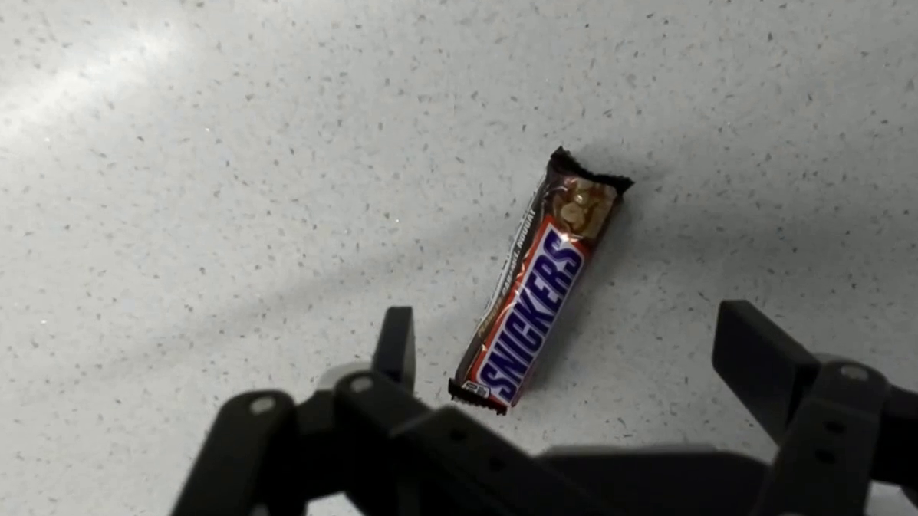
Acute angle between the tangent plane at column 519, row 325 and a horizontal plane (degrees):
5 degrees
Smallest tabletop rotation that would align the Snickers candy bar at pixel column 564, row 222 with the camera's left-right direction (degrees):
67 degrees
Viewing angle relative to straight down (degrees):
18 degrees
